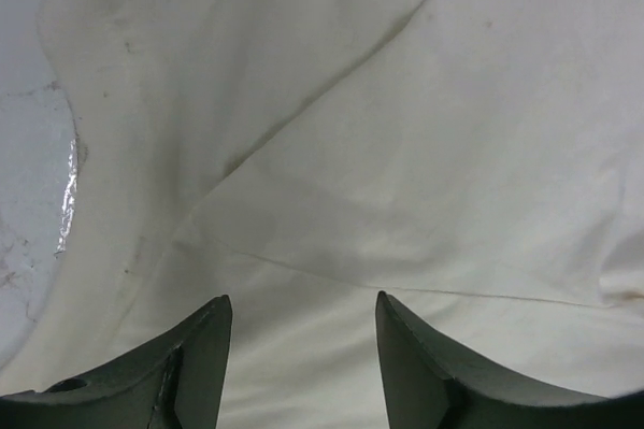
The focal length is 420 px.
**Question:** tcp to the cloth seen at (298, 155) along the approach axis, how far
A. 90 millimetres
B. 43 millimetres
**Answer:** B.

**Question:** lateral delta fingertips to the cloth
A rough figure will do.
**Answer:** Left by 1 millimetre

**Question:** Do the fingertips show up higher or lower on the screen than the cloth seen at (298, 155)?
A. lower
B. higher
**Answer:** A.

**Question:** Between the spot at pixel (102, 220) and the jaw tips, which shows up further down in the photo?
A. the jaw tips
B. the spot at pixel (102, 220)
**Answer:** A.

